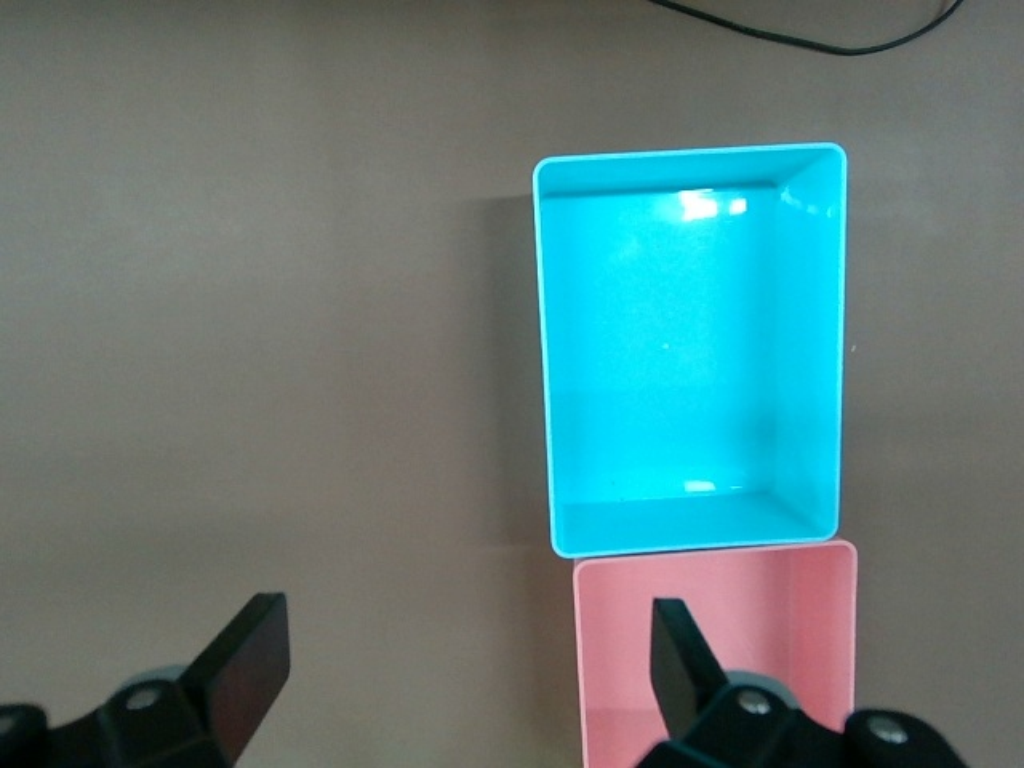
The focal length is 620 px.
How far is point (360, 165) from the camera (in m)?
0.561
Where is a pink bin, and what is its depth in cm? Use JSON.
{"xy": [773, 608], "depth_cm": 62.2}
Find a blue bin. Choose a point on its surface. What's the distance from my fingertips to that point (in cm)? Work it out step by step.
Where the fingertips would meet: pixel (475, 611), depth ≈ 16.4 cm
Blue bin: pixel (692, 263), depth ≈ 57.6 cm
Forward = object depth − fingertip depth = 57.6 − 16.4 = 41.2 cm
Right of the fingertips ≈ 17.5 cm
Down from the fingertips ≈ -17.5 cm
Straight-line distance = √(forward² + right² + down²) = √(41.2² + 17.5² + (-17.5)²) = 48.1 cm
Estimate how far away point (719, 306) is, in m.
0.582
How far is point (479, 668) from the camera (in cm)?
62.8
